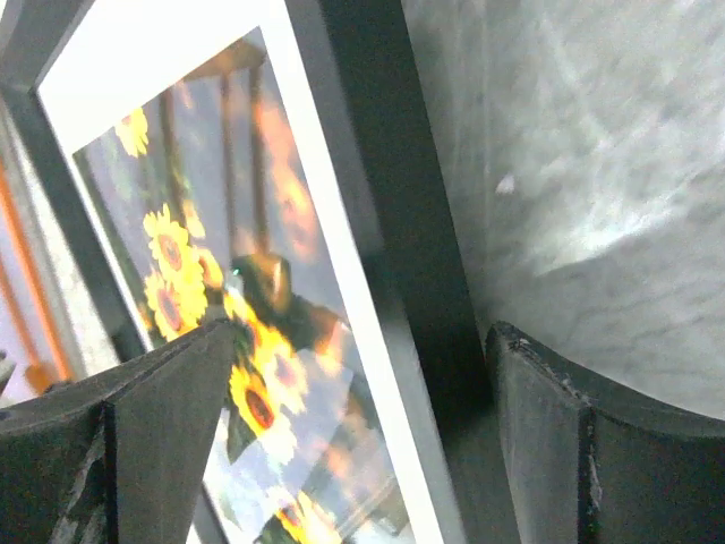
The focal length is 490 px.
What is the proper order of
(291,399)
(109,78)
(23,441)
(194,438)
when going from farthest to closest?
(109,78)
(291,399)
(194,438)
(23,441)

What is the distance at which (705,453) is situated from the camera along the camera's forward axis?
49mm

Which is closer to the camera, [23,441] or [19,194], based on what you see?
[23,441]

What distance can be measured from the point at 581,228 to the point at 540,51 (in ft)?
0.145

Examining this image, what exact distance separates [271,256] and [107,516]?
119 millimetres

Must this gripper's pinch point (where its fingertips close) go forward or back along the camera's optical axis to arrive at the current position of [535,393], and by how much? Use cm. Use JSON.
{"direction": "back", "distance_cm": 4.8}

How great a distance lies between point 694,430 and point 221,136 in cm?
17.6

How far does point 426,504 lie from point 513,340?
0.073 metres

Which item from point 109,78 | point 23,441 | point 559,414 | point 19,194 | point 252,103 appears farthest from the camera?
point 19,194

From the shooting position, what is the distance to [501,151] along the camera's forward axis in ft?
0.429

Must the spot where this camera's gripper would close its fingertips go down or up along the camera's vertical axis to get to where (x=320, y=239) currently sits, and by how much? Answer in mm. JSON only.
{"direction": "up", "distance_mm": 29}

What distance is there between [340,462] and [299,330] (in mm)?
61

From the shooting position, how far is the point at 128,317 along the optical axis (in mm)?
371

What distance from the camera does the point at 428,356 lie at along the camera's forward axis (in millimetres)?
133

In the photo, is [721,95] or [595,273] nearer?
[721,95]

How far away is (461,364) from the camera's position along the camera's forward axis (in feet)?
0.446

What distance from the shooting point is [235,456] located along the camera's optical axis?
309mm

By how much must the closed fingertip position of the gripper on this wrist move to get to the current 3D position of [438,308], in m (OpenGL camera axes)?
(0.022, 0.008, 0.016)

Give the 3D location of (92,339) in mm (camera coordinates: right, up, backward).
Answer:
(-295, -74, -543)

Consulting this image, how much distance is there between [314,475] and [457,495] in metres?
0.110

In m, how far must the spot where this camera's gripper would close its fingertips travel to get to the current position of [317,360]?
0.049

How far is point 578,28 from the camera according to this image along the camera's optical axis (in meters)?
0.107

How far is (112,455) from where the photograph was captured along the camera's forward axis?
84mm

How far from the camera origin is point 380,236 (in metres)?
0.127

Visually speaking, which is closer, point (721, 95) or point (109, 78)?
point (721, 95)

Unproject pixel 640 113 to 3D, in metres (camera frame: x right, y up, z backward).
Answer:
(0.061, 0.035, -0.105)

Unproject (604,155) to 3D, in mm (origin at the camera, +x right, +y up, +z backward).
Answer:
(57, 27, -113)
